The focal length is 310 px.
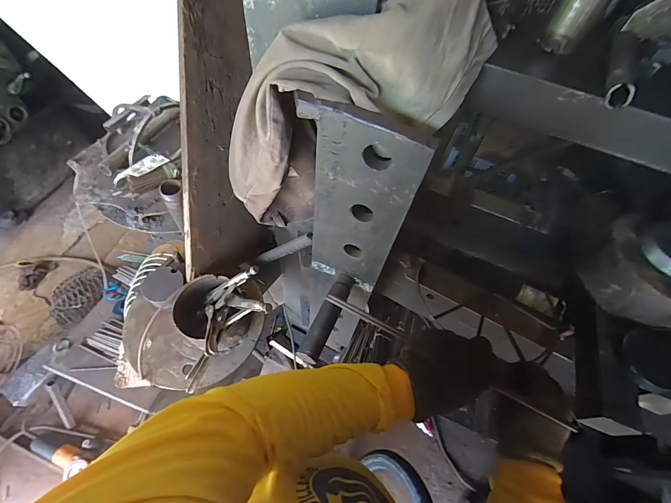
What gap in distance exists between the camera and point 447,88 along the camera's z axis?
29.8cm

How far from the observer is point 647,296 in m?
0.418

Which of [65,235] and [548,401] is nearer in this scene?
[548,401]

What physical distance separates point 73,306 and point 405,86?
5.178ft

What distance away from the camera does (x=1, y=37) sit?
1270 millimetres

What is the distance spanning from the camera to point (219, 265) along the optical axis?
0.601 m

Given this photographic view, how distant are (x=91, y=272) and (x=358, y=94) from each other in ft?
5.392

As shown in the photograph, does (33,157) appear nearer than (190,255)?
No

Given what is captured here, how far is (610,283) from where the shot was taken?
0.453 metres

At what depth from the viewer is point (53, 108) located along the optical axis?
1561 mm

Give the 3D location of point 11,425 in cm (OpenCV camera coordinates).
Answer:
(-115.5, 61.8, 111.7)

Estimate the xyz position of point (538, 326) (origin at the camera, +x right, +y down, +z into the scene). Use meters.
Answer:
(0.317, 0.117, 0.492)

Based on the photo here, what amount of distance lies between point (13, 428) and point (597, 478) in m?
1.844

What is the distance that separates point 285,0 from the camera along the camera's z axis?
12.74 inches

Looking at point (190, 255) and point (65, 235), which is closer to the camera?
point (190, 255)

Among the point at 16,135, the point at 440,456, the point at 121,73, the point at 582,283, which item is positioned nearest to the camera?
the point at 582,283

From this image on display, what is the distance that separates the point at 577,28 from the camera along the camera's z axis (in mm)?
298

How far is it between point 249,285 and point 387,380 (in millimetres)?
348

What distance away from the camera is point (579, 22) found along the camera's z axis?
295 millimetres

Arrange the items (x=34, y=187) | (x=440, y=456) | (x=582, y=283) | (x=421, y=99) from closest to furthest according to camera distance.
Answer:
(x=421, y=99) → (x=582, y=283) → (x=440, y=456) → (x=34, y=187)

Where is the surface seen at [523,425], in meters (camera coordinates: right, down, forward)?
(0.229, 0.212, 0.384)

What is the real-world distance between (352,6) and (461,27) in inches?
4.23

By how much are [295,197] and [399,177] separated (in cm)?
22.0
